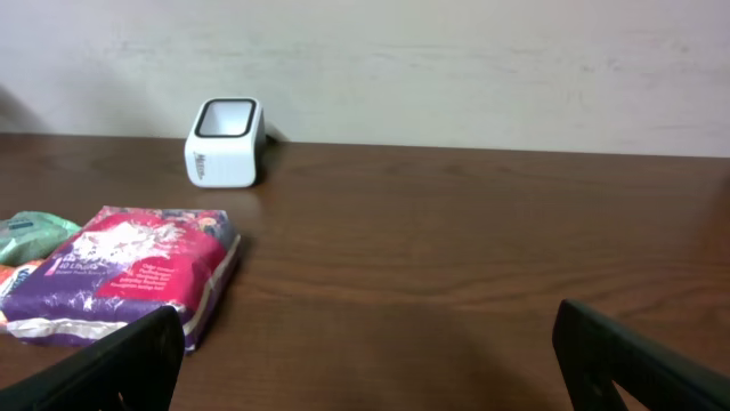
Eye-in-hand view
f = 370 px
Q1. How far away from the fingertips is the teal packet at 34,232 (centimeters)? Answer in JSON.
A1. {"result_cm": 38.8}

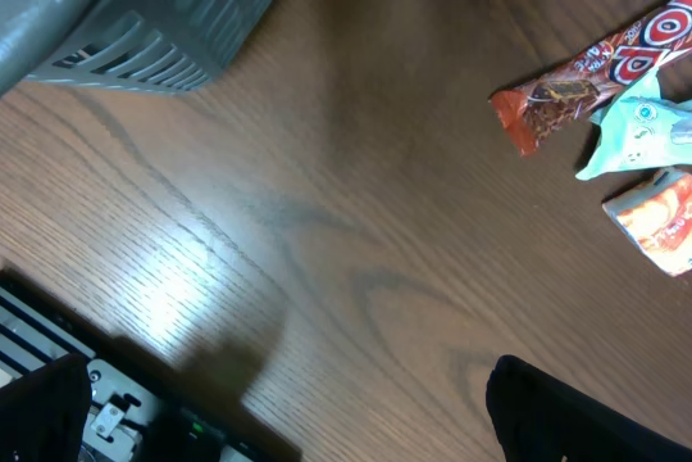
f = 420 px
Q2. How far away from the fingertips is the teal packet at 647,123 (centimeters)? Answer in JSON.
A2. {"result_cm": 32.3}

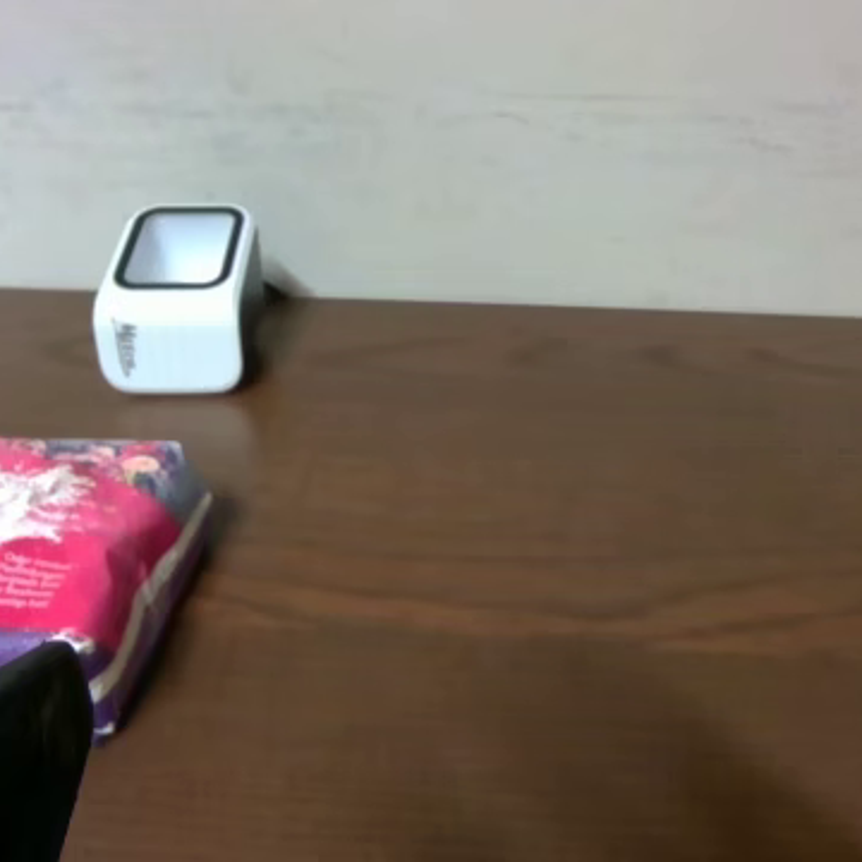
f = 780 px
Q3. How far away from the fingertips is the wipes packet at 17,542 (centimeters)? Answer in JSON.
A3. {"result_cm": 23.7}

